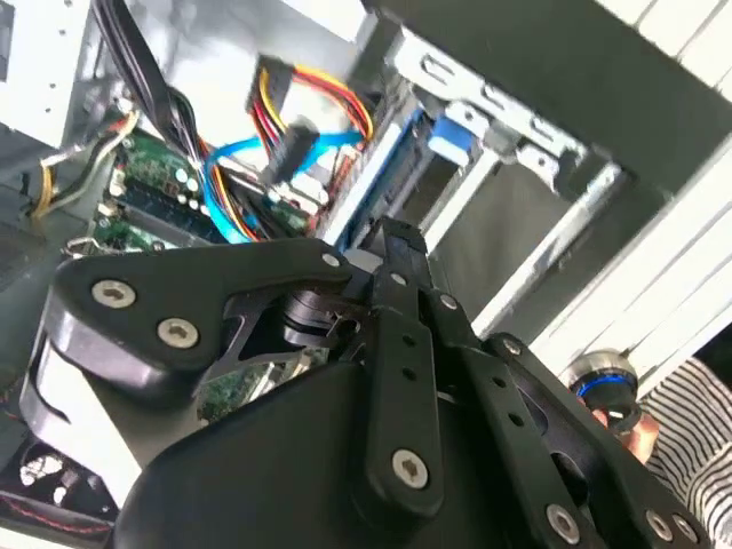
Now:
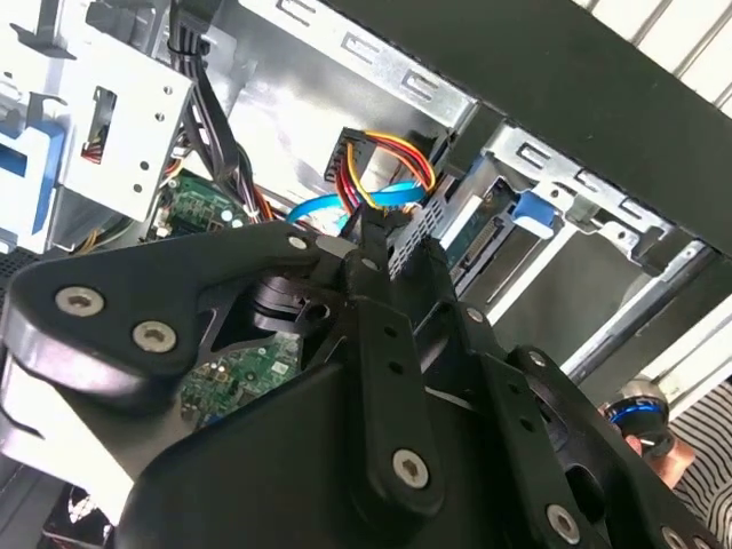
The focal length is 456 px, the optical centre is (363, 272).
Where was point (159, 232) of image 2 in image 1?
[114, 191]
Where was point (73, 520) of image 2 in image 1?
[24, 478]
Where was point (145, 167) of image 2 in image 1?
[53, 86]
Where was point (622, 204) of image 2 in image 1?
[533, 123]
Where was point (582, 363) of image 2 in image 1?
[511, 301]
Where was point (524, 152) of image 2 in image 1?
[428, 66]
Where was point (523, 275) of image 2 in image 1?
[447, 208]
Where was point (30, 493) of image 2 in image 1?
out of view
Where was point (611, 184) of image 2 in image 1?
[517, 100]
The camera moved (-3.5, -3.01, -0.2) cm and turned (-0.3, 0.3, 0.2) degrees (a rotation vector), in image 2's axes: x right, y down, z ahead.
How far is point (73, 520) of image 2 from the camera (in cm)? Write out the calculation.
Match in image 1: (24, 478)
Lens distortion: small
With the camera's turn undone = (24, 478) rotated by (0.3, -0.3, -0.2) degrees = (22, 477)
Shift in x = 22 - 73 = -51 px
Pixels from centre = 22 - 363 = -341 px
Depth = (focal length · move right - pixels from centre · move ahead) / shift = (456 · (-3.5) - (-341) · (-0.2)) / (-51) = (-1596 - 68.2) / (-51) = -1664.2 / (-51) = 32.6 cm
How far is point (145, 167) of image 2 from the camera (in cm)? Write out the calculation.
Match in image 1: (53, 86)
Lens distortion: small
With the camera's turn undone = (53, 86) rotated by (0.3, -0.3, -0.2) degrees = (48, 84)
Shift in x = 48 - 145 = -97 px
Pixels from centre = 48 - 363 = -315 px
Depth = (focal length · move right - pixels from centre · move ahead) / shift = (456 · (-3.5) - (-315) · (-0.2)) / (-97) = (-1596 - 63) / (-97) = -1659 / (-97) = 17.1 cm
